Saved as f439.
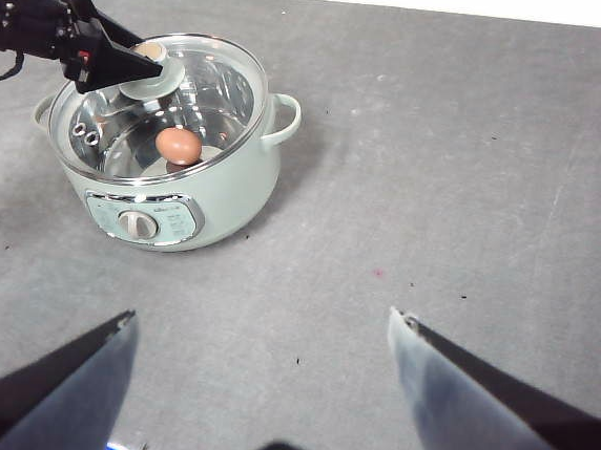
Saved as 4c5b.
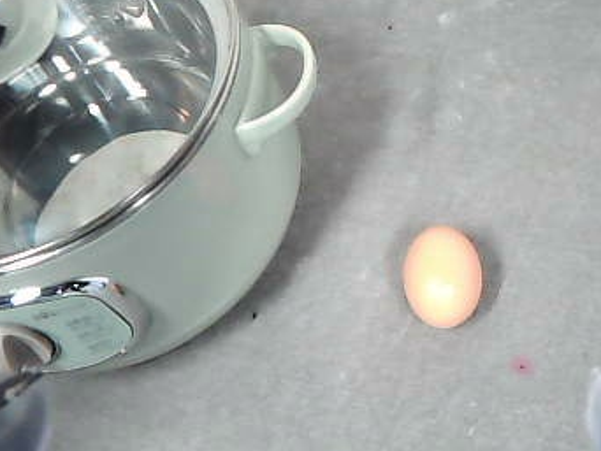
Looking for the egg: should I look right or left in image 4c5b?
right

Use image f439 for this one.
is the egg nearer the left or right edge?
left

